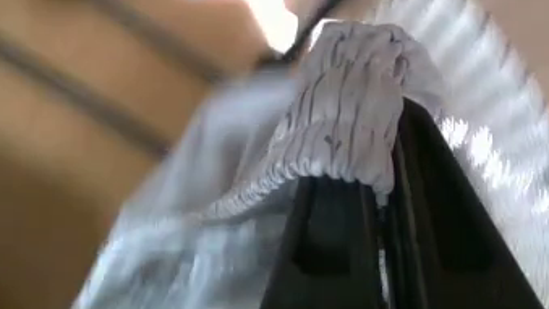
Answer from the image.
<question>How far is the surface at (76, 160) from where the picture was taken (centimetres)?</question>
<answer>77.7 centimetres</answer>
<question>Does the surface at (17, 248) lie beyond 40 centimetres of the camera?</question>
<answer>yes</answer>
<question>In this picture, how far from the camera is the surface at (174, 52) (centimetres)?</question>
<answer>86.9 centimetres</answer>
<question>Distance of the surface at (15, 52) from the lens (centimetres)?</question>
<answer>79.4 centimetres</answer>
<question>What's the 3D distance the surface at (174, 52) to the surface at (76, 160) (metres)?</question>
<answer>0.229 metres</answer>
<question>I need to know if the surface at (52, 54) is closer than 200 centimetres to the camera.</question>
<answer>yes</answer>
